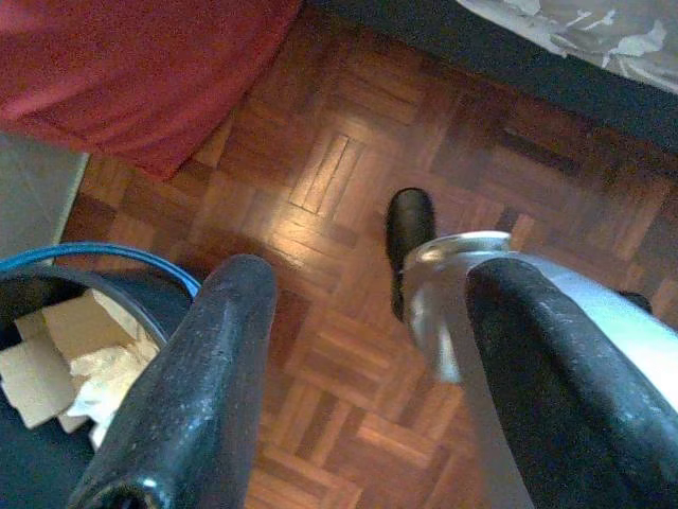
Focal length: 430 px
Straight-line distance, the blue-rimmed bin at (64, 319) to pixel (378, 374)? Tell me briefly. -> Around 0.462 meters, point to point.
Q: distance between pixel (361, 460) and pixel (426, 223)? Tell me briefly. -> About 0.407 meters, straight-line.
Measure the straight-line distance from pixel (479, 108) to pixel (309, 157). Tell me briefly. -> Roughly 0.262 meters.
Estimate depth: the blue-rimmed bin at (64, 319). Tell me briefly. -> Roughly 0.569 meters from the viewpoint.
Guess how far pixel (378, 374) is from the lens. Tell me briefly. -> Looks like 0.680 meters.
What's the depth of pixel (378, 243) in this frame? Tell me briefly. -> Depth: 0.656 meters.
